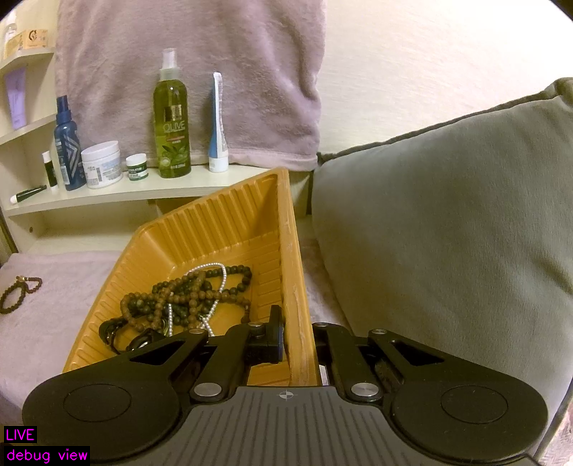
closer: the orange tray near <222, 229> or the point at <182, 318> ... The point at <182, 318>.
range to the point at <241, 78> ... 31.4 cm.
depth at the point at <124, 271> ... 25.9 cm.
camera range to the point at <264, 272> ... 25.9 cm.
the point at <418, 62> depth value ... 35.0 cm.
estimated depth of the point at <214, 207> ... 31.1 cm.
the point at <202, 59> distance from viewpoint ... 29.1 cm.
